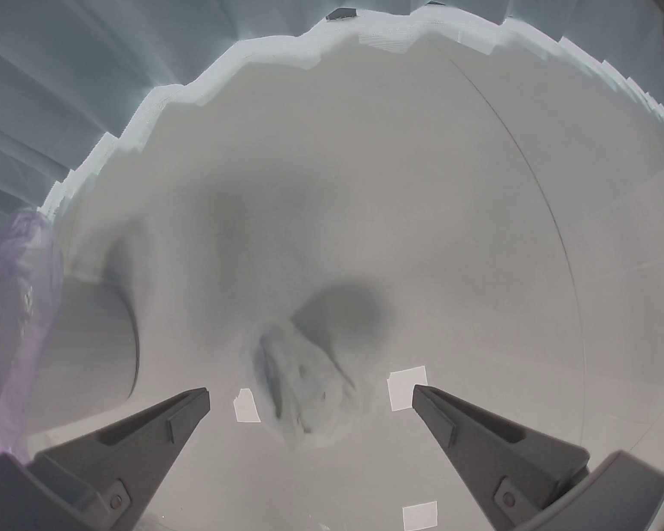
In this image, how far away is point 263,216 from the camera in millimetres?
222

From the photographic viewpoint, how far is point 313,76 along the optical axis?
269mm

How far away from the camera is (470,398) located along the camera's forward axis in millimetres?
156

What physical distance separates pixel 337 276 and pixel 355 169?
0.113 meters

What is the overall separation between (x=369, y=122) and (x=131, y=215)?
0.367 metres

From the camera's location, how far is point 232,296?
0.207m

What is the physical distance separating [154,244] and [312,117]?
0.262 m

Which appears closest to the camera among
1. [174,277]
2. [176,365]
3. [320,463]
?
[320,463]

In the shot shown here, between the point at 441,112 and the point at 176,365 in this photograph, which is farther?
the point at 441,112

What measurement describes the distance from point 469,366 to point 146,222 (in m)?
0.423

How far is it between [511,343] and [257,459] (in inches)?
10.42

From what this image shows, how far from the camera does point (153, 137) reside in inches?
12.09

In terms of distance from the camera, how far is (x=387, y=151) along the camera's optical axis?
0.220m

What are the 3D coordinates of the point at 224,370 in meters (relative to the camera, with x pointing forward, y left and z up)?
(0.190, 0.106, -0.104)

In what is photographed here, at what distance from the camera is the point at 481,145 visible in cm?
20.7

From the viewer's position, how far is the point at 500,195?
0.632 ft

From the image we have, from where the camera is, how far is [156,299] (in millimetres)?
221

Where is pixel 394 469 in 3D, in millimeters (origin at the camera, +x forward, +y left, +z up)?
(148, -61, -181)

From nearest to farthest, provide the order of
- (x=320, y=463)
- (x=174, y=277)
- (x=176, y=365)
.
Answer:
(x=320, y=463)
(x=176, y=365)
(x=174, y=277)

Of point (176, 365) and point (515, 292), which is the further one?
point (176, 365)

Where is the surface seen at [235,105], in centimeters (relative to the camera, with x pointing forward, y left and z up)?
(27.9, 14.1, 24.6)

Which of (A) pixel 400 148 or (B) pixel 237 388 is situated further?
(A) pixel 400 148

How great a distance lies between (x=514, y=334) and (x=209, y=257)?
12.29 inches
